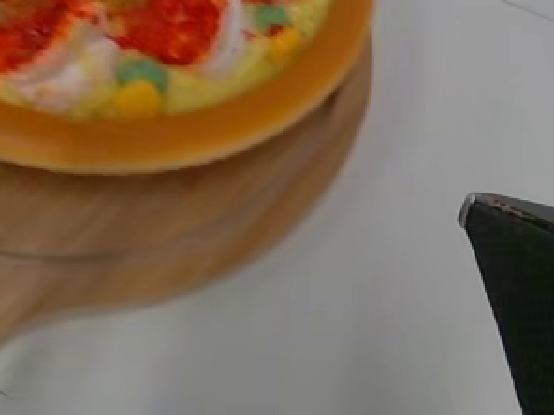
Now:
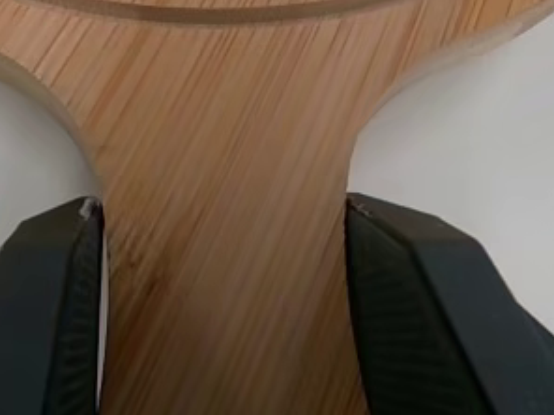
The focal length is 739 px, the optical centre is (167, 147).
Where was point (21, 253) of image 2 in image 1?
on the gripper
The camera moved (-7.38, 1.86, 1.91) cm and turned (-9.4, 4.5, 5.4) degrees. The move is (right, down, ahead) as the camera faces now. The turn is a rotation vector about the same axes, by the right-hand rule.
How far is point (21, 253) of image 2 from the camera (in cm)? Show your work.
In image 1: it moves with the camera, so can't triangulate
Depth ≈ 7.2 cm
